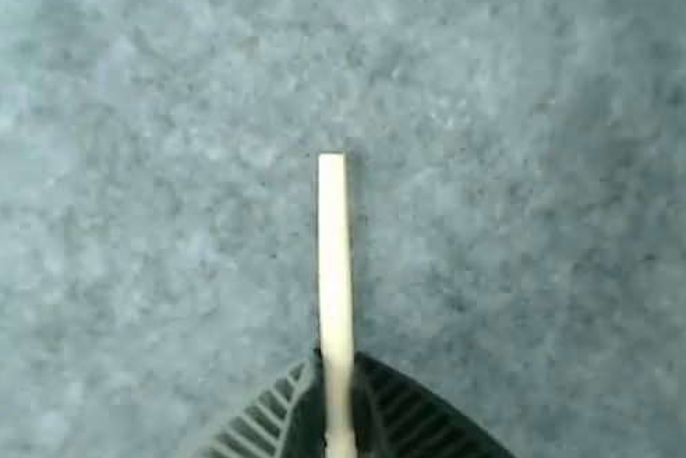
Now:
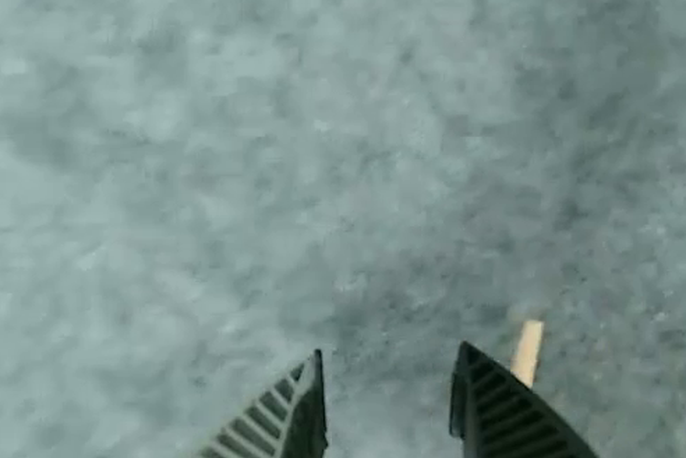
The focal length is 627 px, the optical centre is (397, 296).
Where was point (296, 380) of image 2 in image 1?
on the gripper
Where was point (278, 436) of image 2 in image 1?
on the gripper
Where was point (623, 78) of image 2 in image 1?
out of view
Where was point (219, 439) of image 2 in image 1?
on the gripper
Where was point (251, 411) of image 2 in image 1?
on the gripper
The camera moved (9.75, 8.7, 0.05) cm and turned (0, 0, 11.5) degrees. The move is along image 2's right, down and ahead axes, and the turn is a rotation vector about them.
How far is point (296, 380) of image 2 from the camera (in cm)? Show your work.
In image 1: it moves with the camera, so can't triangulate
Depth ≈ 11.7 cm
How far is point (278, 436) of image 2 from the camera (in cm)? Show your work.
In image 1: it moves with the camera, so can't triangulate
Depth ≈ 10.2 cm
